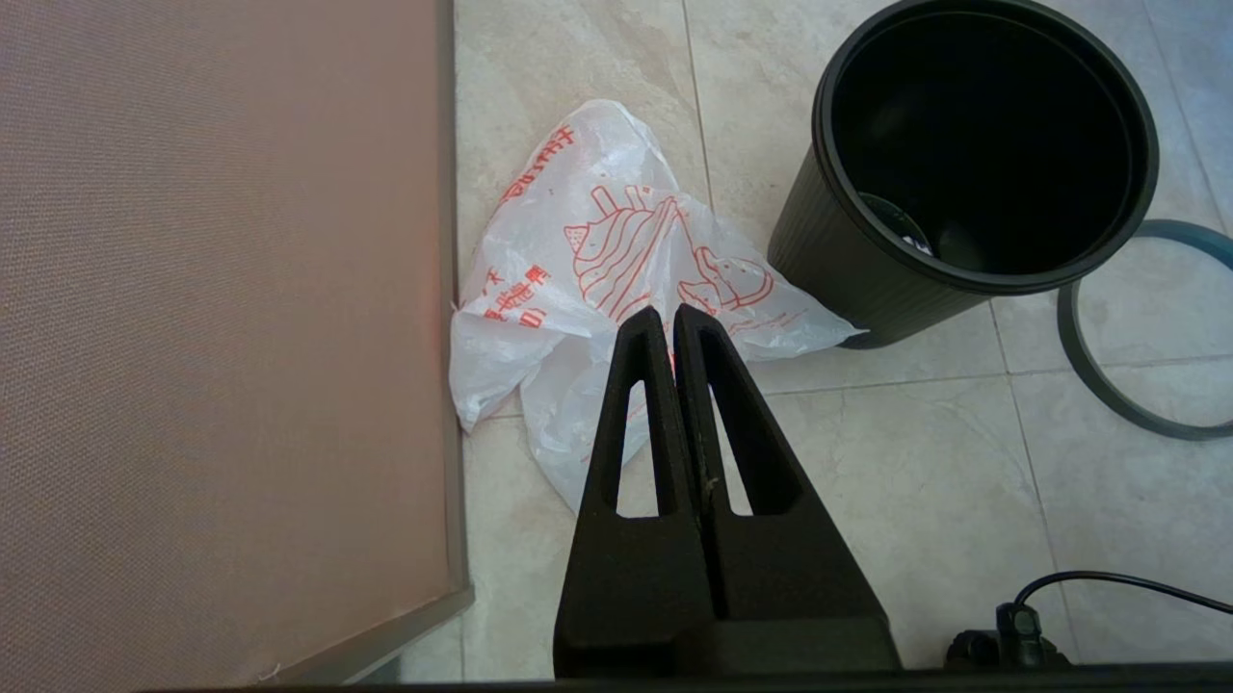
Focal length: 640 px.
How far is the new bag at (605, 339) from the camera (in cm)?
64.9
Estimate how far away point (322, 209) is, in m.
0.419
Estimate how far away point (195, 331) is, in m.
0.296
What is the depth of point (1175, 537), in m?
0.658
